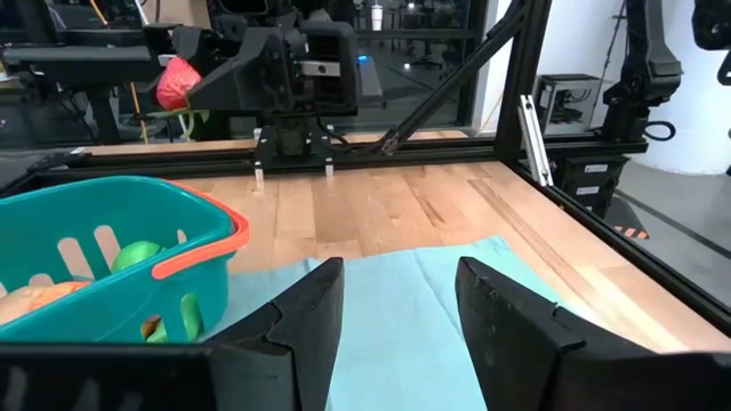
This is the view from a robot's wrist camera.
### In this wrist-cam shot, is the basket at (113, 247) on the left or the right side of the fingers?
A. right
B. left
B

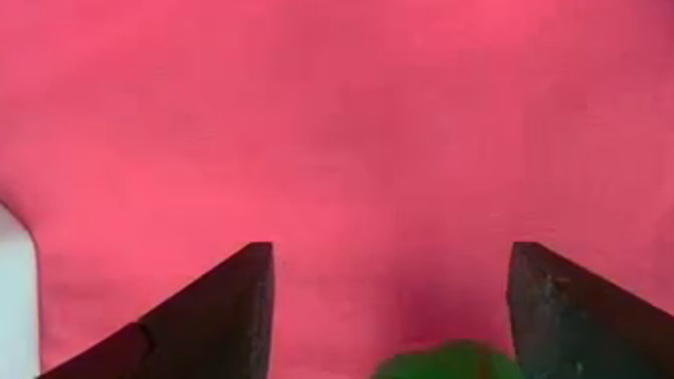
### In this wrist-cam shot, is the red cloth at (288, 31) on the left or the right side of the fingers?
A. left
B. right
A

